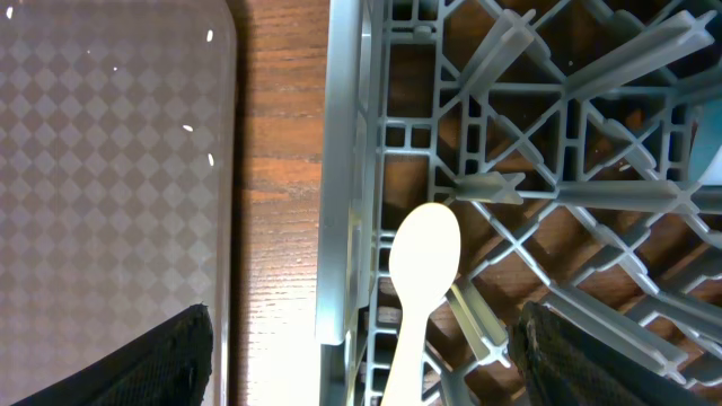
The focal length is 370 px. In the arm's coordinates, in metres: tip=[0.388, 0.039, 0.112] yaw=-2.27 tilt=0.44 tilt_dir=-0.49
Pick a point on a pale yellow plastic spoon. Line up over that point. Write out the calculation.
Pale yellow plastic spoon: pixel (426, 241)
Spot straight below the gripper: (373, 280)
Error right in the picture ≈ 0.025 m
Error up in the picture ≈ 0.016 m
Picture right, in the arm's axes = (cos(yaw), sin(yaw)) = (cos(-2.27), sin(-2.27)) = (-0.644, -0.765)
Picture up, in the arm's axes = (-sin(yaw), cos(yaw)) = (0.765, -0.644)
Move = error right · picture right + error up · picture up = 0.025 · (-0.644, -0.765) + 0.016 · (0.765, -0.644) = (-0.004, -0.029) m
New position = tip + move = (0.388, 0.039) + (-0.004, -0.029) = (0.384, 0.010) m
Distance to move = √((-0.004)² + (-0.029)²) = 0.029 m
Lined up before moving (within 0.02 m)? 0.029 ≥ 0.02, so no
